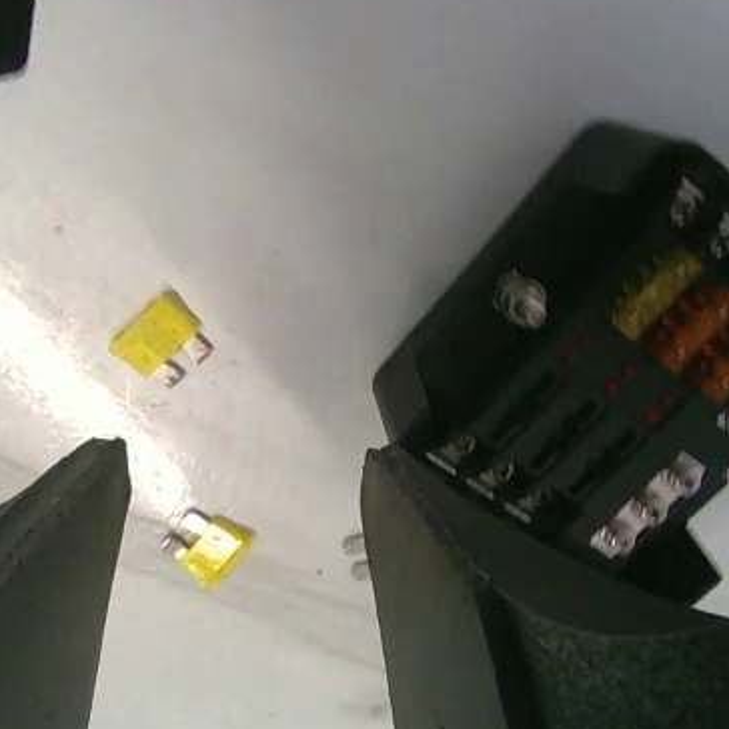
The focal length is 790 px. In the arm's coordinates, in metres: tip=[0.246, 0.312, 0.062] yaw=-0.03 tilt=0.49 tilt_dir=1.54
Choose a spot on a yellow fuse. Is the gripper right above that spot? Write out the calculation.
Yellow fuse: at (209, 545)
Spot straight below the gripper: (235, 359)
Gap right in the image ≈ -0.008 m
Gap up in the image ≈ -0.054 m
Image right, in the arm's axes = (cos(yaw), sin(yaw)) = (cos(-0.03), sin(-0.03)) = (1.000, -0.030)
Image up, in the arm's axes = (-sin(yaw), cos(yaw)) = (0.030, 1.000)
Move = gap right × image right + gap up × image up = -0.008 × (1.000, -0.030) + (-0.054) × (0.030, 1.000) = (-0.010, -0.054) m
New position = tip + move = (0.246, 0.312) + (-0.010, -0.054) = (0.236, 0.258) m
Length of the move = √((-0.010)² + (-0.054)²) = 0.055 m
Lined up (within 0.02 m)? 0.055 ≥ 0.02, so no
